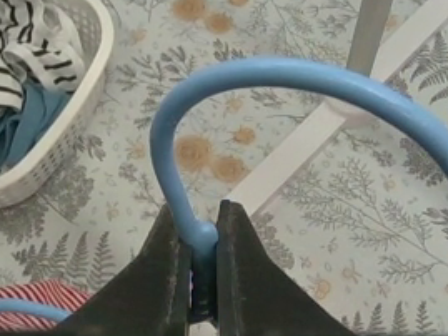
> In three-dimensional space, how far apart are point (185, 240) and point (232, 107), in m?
~0.552 meters
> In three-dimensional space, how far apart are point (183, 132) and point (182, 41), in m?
~0.114 meters
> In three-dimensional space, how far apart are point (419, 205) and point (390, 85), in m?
~0.133 meters
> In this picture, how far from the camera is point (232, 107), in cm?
~66.2 centimeters
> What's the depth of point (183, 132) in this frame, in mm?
~652 millimeters
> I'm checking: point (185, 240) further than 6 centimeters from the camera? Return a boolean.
true
